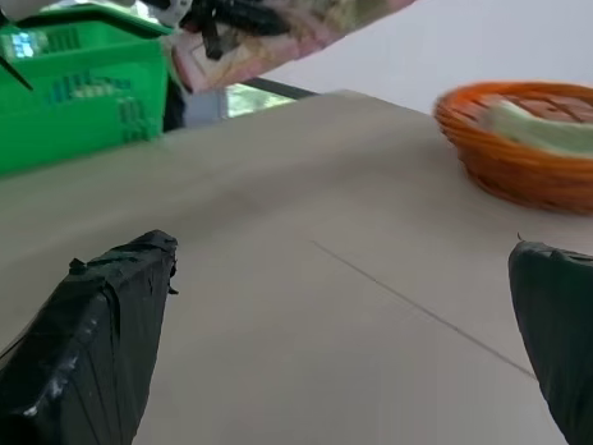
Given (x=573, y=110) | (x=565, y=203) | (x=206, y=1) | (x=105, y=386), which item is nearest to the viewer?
(x=105, y=386)

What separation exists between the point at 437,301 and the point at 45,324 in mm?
353

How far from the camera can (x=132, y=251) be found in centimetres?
9.1

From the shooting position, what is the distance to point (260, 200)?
52.3cm

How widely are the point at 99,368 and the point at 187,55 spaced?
0.414 meters

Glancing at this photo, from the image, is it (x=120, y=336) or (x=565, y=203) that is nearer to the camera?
(x=120, y=336)

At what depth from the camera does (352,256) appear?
0.436m

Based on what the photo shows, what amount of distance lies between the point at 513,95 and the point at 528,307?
59.1 centimetres

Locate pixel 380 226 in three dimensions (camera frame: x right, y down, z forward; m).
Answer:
(0.078, 0.005, 0.475)

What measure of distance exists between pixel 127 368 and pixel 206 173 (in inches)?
20.60

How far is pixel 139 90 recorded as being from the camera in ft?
2.126

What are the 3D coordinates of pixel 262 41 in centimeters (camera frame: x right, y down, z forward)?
(-3.0, -15.8, 44.1)

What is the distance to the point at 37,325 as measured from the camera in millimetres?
64

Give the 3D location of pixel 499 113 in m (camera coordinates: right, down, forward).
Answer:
(0.220, -0.119, 0.551)

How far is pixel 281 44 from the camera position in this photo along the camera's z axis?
1.470 feet

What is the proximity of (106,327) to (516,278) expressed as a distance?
77 millimetres

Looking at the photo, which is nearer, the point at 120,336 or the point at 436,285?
the point at 120,336

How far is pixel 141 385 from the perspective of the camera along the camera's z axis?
82mm

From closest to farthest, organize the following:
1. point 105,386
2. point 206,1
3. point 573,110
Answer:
1. point 105,386
2. point 206,1
3. point 573,110

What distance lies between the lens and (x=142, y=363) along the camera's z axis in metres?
0.082

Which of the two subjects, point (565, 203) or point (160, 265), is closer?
point (160, 265)

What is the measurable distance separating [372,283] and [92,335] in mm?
352

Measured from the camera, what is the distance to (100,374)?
0.214 feet
